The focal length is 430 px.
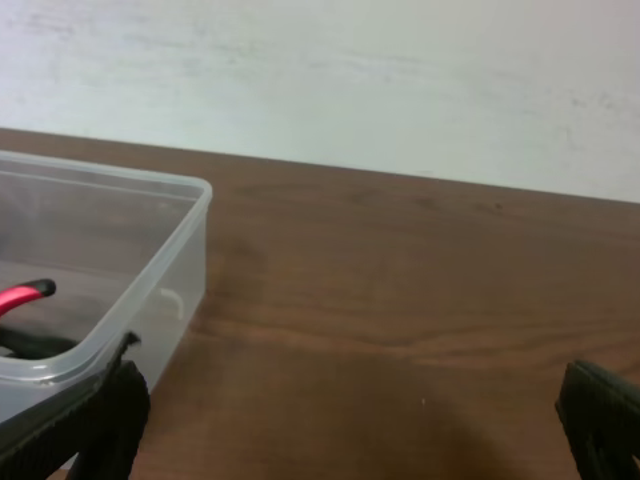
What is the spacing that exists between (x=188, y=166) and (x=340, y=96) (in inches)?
8.56

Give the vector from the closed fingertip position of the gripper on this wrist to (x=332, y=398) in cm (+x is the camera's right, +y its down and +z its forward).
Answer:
(0.3, 7.4, 20.1)

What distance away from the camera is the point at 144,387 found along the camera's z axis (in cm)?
9.9

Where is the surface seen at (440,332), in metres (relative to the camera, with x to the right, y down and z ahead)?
(0.101, 0.077, 0.354)

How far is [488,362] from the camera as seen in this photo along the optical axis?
330mm

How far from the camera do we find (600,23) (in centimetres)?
46.4

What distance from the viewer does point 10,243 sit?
14.79 inches

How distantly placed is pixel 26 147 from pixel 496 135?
61.9cm

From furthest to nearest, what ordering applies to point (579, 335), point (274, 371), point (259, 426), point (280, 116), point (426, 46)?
point (280, 116), point (426, 46), point (579, 335), point (274, 371), point (259, 426)

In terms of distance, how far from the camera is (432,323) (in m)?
0.363

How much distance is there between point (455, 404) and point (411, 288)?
12.6 centimetres

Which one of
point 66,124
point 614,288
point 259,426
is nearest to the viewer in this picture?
point 259,426

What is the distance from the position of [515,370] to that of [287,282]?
0.204 meters

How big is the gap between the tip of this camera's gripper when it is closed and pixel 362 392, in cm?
22.0

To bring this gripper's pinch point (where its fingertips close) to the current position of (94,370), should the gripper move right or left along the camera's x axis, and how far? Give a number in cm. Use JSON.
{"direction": "left", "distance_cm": 11.1}

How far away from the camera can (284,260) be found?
16.66 inches

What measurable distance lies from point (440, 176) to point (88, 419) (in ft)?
1.857

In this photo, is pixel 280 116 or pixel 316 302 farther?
pixel 280 116

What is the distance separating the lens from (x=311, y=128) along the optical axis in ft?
1.873

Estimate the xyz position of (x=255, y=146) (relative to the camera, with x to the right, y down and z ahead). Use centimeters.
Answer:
(-8.7, -12.8, 59.4)

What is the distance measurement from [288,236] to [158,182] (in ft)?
0.543

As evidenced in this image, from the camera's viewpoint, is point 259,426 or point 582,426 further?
point 259,426

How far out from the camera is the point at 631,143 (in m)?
0.536

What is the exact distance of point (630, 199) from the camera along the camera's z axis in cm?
57.9

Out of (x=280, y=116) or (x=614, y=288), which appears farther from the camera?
(x=280, y=116)

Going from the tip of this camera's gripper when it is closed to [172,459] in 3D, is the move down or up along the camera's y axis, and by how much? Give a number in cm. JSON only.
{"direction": "down", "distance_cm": 9.2}

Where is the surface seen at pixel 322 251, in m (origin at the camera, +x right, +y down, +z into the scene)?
(0.003, 0.011, 0.441)
